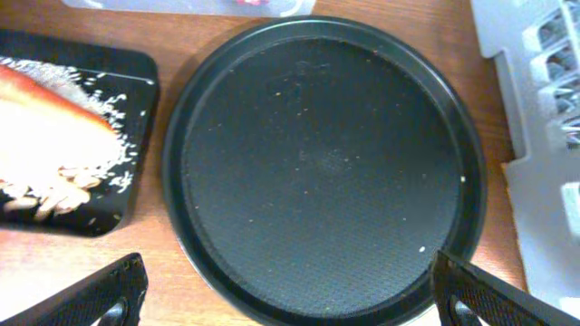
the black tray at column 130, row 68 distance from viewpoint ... 0.321 metres
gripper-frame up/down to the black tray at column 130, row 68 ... up: 0.025 metres
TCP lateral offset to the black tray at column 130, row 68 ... left: 0.176 metres
